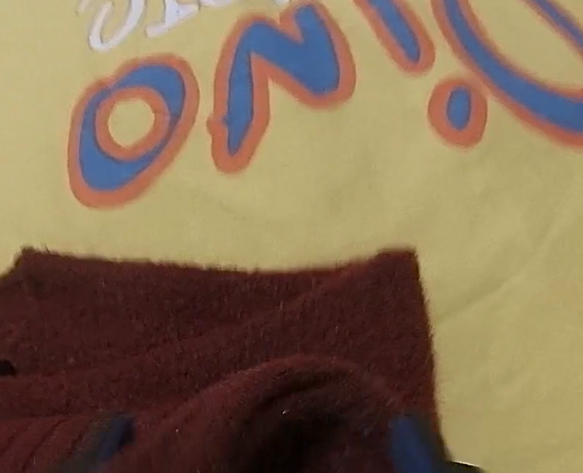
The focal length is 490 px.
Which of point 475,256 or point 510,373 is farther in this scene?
point 475,256

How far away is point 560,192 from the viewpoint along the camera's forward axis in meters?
0.215

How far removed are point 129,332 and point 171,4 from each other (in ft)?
0.820

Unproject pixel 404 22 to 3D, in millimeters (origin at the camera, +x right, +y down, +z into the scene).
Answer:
(72, -137, 287)

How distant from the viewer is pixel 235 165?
239mm

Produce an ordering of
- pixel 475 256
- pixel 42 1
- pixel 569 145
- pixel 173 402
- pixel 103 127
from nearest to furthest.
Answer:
pixel 173 402, pixel 475 256, pixel 569 145, pixel 103 127, pixel 42 1

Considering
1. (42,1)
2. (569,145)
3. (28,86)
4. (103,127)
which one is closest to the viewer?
(569,145)

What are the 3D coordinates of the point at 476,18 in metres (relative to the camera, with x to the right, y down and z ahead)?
(0.122, -0.147, 0.290)

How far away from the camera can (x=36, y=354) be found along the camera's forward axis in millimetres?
191

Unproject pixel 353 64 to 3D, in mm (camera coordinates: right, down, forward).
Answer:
(36, -98, 267)

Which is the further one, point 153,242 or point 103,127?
point 103,127

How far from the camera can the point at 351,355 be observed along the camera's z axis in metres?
0.175

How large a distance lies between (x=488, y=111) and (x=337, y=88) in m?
0.081

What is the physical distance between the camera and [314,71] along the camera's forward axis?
0.872ft

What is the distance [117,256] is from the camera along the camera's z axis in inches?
8.73

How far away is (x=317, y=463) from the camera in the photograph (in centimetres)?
13.7

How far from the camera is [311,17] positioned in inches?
11.67

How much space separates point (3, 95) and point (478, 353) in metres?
0.340

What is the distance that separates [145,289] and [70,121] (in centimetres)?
14.1

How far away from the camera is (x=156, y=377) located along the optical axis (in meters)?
0.177

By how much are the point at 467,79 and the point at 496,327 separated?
143 mm

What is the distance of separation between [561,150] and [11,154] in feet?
1.029

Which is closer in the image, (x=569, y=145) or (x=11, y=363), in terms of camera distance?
(x=11, y=363)
